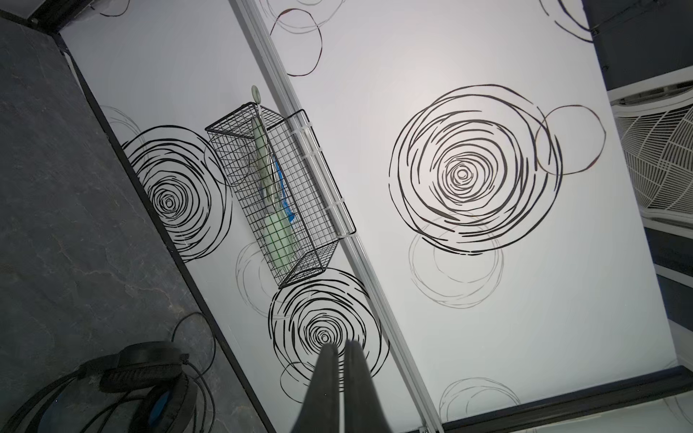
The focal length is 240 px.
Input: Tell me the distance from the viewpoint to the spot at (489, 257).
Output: 516 millimetres.
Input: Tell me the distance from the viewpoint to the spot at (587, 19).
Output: 414 millimetres.
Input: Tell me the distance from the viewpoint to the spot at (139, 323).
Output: 464 millimetres.
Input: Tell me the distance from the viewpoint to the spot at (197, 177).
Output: 596 millimetres.
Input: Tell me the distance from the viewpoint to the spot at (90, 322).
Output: 398 millimetres.
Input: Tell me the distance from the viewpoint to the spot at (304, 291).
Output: 608 millimetres.
